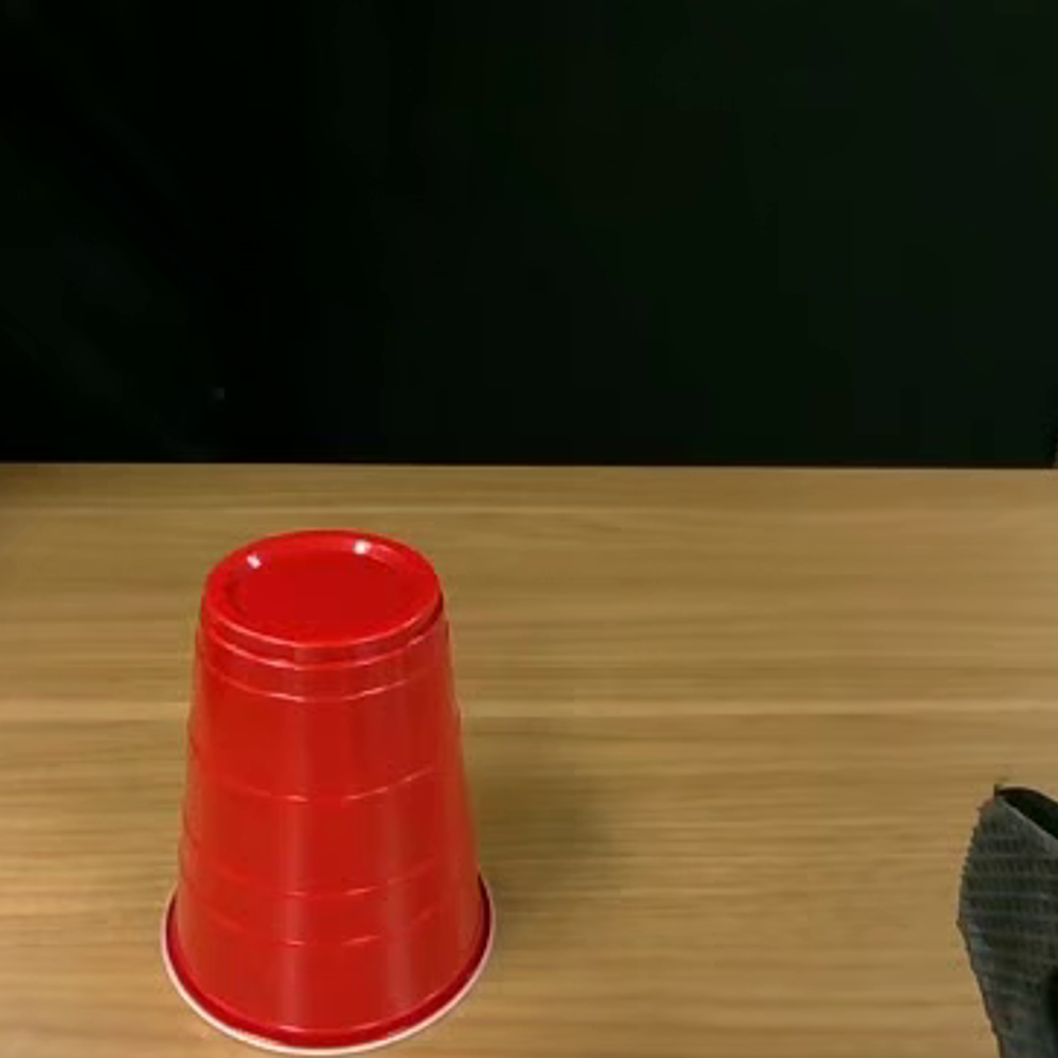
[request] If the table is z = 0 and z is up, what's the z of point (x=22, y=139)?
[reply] 7.0 inches
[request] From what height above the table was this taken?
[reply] 10.3 inches
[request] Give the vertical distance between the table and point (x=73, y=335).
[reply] 2.7 inches
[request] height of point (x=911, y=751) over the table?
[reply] 0.0 inches
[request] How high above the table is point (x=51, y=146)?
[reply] 6.8 inches
